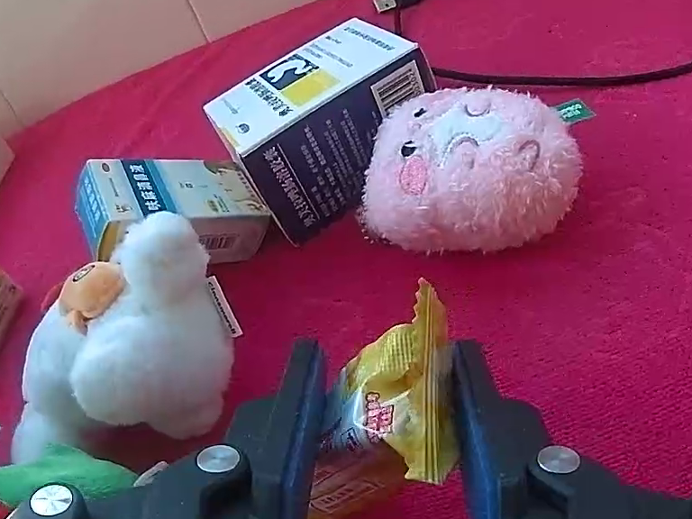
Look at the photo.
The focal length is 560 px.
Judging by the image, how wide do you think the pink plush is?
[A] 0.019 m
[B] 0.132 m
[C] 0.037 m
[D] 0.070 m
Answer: D
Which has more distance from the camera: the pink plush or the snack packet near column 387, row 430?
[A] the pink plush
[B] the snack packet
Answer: A
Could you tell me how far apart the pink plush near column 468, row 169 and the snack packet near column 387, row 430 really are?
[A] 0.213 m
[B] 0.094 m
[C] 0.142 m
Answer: B
